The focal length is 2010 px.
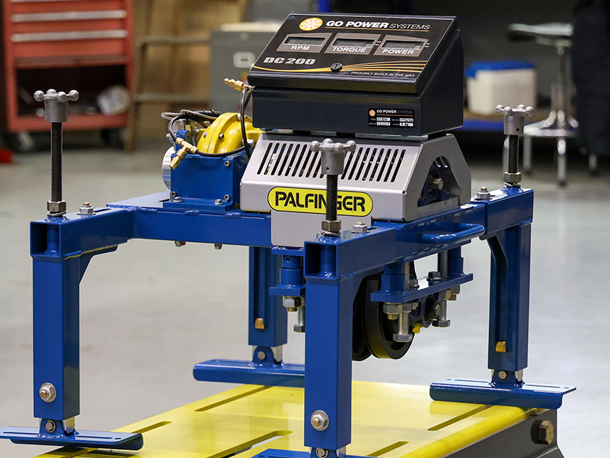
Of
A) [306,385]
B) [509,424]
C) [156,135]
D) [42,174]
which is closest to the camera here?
[306,385]

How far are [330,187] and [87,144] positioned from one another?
34.5 feet

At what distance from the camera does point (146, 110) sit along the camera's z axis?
13819mm

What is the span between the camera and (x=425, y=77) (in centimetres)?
329

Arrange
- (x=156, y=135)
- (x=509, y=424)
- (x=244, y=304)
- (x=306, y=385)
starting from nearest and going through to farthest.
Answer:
1. (x=306, y=385)
2. (x=509, y=424)
3. (x=244, y=304)
4. (x=156, y=135)

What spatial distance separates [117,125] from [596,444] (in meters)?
8.59

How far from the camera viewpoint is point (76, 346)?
11.0 feet

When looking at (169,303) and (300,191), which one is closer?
(300,191)

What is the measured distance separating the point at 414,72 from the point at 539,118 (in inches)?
323

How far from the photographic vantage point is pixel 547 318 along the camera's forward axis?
631 centimetres

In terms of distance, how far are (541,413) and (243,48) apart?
7946 millimetres

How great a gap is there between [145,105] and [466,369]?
855 centimetres

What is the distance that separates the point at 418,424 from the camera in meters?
3.78

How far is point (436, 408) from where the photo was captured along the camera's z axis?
399 centimetres

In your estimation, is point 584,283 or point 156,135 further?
point 156,135

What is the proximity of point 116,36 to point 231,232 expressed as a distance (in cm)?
943

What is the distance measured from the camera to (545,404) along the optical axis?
13.1 feet

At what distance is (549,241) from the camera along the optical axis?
815 cm

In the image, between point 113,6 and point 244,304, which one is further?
point 113,6

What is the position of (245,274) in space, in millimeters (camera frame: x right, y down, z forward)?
(-220, 170, 7481)

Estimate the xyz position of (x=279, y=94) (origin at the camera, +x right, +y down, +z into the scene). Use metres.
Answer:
(-0.04, -0.23, 3.42)

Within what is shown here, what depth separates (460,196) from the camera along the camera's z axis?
3.60 metres

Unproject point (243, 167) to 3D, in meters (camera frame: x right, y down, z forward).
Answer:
(-0.11, -0.11, 3.58)
